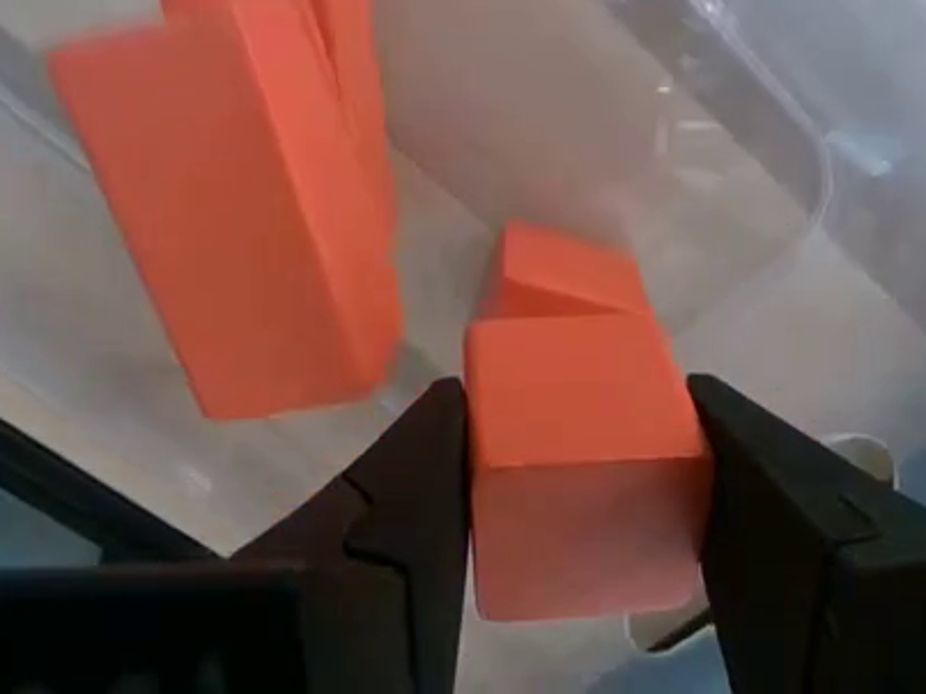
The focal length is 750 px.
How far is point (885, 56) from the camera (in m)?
0.157
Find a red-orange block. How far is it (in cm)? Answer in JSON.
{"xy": [196, 95], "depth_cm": 9.8}
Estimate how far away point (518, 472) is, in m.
0.085
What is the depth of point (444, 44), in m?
0.158
